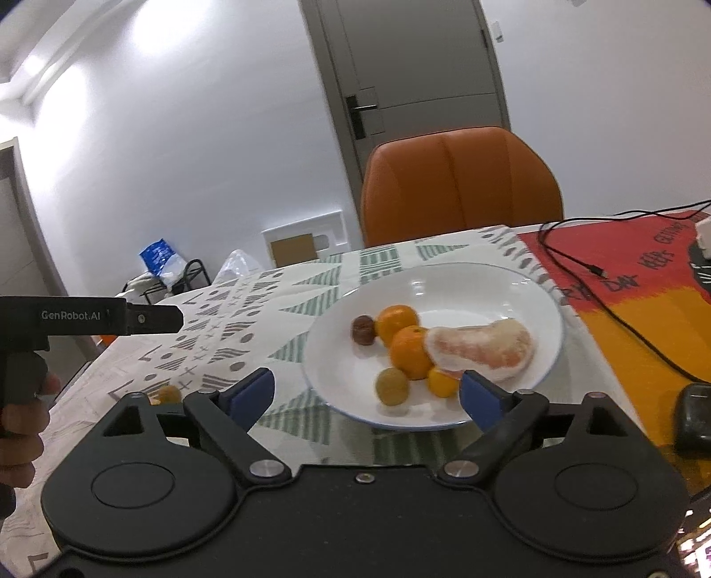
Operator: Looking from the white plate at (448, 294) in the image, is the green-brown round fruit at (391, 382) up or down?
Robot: down
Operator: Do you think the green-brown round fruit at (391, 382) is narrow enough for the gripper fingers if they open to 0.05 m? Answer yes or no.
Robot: Yes.
